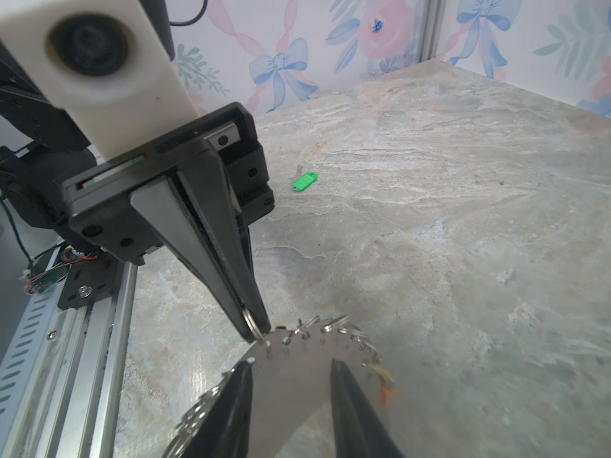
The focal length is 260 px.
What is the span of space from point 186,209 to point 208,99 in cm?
56.9

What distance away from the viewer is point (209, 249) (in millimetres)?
117

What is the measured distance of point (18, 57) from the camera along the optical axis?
0.061 metres

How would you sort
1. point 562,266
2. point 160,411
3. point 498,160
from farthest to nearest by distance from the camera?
point 498,160, point 562,266, point 160,411

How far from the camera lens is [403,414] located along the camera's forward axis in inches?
7.77

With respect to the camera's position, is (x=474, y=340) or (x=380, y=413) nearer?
(x=380, y=413)

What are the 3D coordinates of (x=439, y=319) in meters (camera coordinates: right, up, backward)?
(0.120, -0.077, -0.241)

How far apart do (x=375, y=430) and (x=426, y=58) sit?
0.839 meters

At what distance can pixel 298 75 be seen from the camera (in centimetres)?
62.3

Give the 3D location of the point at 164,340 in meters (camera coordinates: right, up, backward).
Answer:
(-0.145, -0.108, -0.257)

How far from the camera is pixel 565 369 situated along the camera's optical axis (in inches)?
8.14

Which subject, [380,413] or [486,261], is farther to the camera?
[486,261]

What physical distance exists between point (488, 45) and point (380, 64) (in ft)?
0.747

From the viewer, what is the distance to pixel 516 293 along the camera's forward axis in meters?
0.249

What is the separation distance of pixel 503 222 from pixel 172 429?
381 mm

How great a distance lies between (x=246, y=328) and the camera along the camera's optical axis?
0.104 metres

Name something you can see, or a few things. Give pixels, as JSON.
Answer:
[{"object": "keyring", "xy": [292, 381]}]

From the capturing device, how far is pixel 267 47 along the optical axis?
0.566 meters
